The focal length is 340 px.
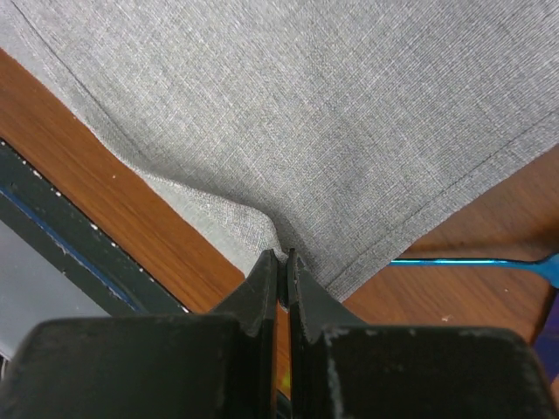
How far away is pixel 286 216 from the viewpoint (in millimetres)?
179

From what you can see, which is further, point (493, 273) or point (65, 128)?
point (65, 128)

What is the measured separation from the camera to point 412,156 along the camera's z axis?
0.529 ft

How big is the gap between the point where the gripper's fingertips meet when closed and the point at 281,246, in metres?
0.034

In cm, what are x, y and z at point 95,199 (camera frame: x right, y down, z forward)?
(-16.3, -1.3, 29.1)

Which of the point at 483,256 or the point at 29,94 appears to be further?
the point at 29,94

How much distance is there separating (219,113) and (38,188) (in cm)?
23.5

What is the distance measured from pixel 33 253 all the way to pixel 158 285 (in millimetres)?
170

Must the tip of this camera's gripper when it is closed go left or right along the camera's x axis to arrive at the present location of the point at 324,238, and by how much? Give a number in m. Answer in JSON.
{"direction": "right", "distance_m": 0.021}

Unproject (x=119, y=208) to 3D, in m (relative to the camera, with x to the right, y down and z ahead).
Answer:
(-0.140, -0.006, 0.286)

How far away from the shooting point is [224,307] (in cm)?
8.5

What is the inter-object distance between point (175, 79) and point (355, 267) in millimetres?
136

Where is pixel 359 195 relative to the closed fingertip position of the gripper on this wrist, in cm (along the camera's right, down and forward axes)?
(3.8, -2.8, 2.3)

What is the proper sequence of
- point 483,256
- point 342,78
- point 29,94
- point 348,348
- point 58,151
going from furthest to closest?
point 58,151, point 29,94, point 483,256, point 342,78, point 348,348

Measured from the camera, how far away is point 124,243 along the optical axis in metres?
0.313

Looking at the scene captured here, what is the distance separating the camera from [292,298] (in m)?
0.093

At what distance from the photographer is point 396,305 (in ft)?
0.763

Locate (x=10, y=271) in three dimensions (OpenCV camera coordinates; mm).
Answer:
(-348, 71, 427)

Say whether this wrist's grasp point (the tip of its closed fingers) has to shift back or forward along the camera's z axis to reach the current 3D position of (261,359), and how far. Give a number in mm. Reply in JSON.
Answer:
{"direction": "back", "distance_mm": 100}

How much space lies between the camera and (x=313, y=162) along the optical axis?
17.3 centimetres

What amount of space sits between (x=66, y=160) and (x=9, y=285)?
299mm

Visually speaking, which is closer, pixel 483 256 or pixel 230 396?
pixel 230 396

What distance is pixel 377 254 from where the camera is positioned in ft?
0.574

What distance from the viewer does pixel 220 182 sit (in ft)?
0.610

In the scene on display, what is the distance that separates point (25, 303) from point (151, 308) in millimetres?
252

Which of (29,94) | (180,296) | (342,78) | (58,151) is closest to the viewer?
(342,78)

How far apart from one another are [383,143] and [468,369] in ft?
0.474
